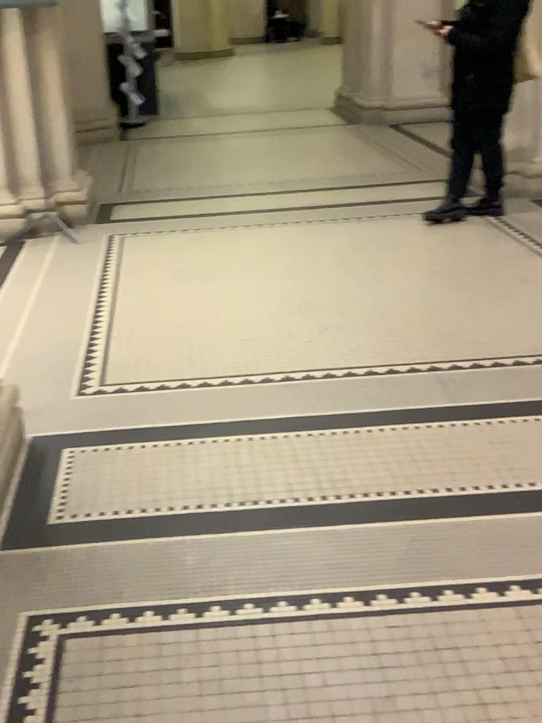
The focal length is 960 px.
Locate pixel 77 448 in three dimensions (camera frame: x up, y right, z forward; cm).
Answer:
(-29, -64, 318)

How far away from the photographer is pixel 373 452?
3.11m

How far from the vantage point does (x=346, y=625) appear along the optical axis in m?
2.26

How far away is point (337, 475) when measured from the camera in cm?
296

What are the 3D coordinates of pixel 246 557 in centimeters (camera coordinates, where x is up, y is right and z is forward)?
(-51, -7, 254)

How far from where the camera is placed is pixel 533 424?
3.26 m

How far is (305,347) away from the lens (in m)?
3.97

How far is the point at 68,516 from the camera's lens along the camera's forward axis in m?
2.76

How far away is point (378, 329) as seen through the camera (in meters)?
4.13

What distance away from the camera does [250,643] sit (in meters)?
2.21

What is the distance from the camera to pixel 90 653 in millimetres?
2198

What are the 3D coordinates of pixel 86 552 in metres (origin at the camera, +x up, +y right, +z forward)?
(-0.51, -0.49, 2.59)

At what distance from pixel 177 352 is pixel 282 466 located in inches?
42.8
